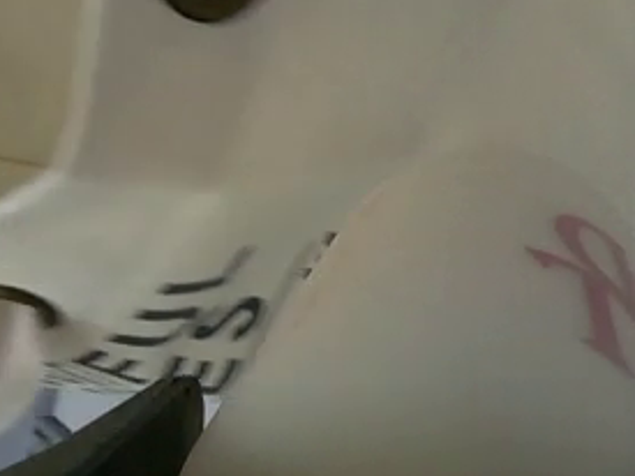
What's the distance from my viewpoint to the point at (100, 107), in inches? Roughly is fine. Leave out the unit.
8
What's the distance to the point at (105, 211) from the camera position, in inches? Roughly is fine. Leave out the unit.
8
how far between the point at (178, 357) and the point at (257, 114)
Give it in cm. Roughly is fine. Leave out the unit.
11
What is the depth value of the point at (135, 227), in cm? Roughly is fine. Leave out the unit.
22
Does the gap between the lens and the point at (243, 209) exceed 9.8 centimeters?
yes
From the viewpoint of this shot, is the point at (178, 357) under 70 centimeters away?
yes
